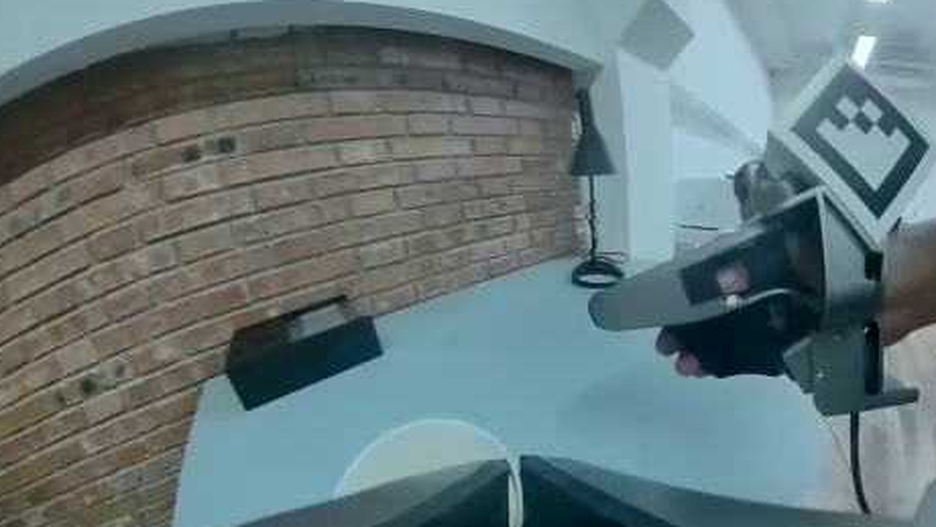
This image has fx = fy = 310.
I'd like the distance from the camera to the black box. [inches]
16.2 in
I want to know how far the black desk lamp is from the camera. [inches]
27.3 in
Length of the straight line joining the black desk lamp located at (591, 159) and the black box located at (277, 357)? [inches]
30.2 in
